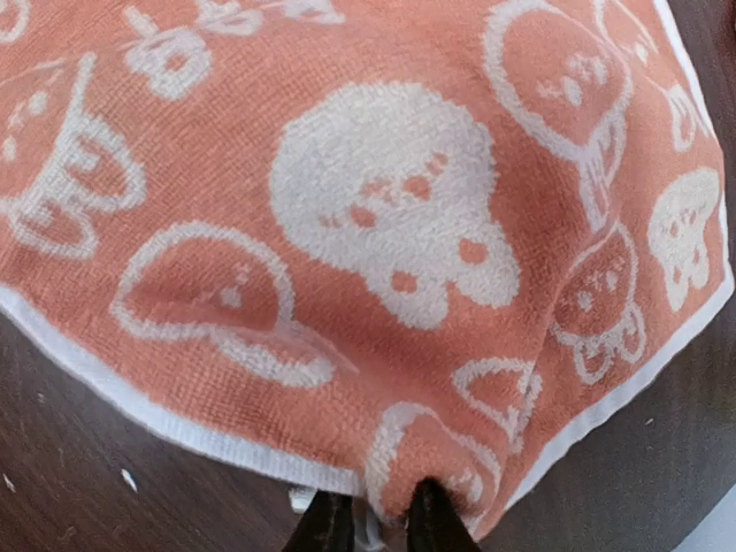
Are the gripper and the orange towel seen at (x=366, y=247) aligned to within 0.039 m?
No
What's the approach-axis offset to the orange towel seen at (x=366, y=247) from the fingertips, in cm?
3.6 cm
